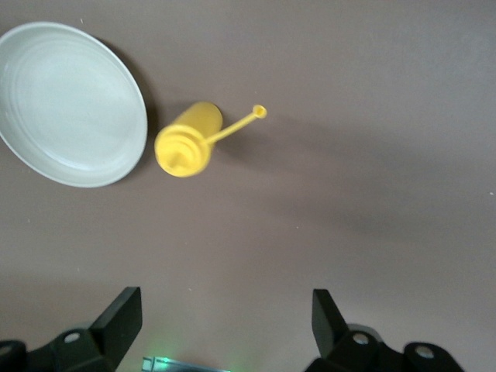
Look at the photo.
Operator: The yellow bottle @ (185, 146) on the left side of the tool? Reply YES or NO.
Robot: YES
Operator: I need the approach-axis distance from the fingertips to the yellow bottle @ (185, 146). Reply in plain English.
Robot: Looking down the gripper's axis, the fingertips are behind the yellow bottle @ (185, 146) by 9.8 centimetres.
